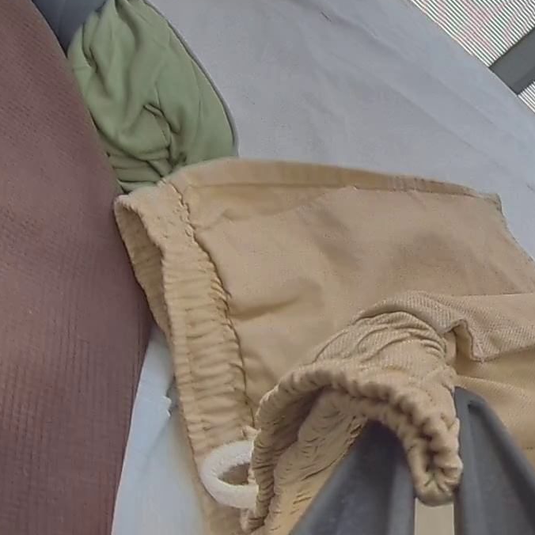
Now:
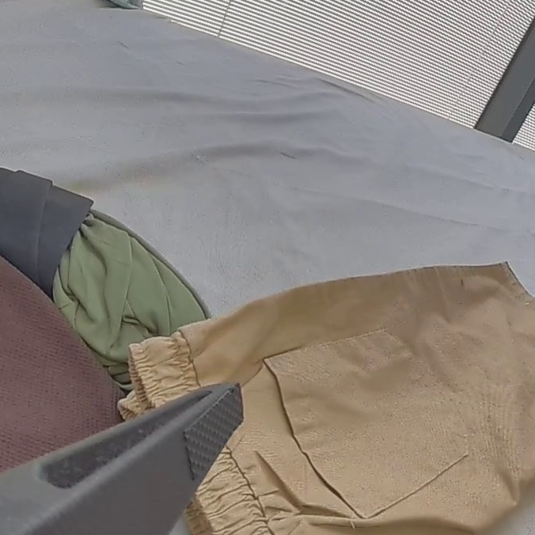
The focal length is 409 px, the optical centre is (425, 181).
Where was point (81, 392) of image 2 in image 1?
[73, 175]
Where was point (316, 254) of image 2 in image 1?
[341, 121]
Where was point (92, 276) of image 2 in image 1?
[121, 46]
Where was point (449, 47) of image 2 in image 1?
out of view
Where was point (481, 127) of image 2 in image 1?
[494, 71]
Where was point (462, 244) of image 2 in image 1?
[466, 168]
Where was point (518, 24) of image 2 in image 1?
out of view
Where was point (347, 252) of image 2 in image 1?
[369, 132]
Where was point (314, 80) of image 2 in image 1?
out of view
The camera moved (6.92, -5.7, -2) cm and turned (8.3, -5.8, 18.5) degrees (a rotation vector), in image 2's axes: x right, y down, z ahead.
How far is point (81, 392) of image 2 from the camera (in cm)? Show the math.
Same point in image 1: (73, 175)
Lens distortion: too large to triangulate
Estimated depth ~ 16.8 cm
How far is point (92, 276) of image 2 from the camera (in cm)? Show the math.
Same point in image 1: (121, 46)
Lens distortion: too large to triangulate
Estimated depth ~ 22.1 cm
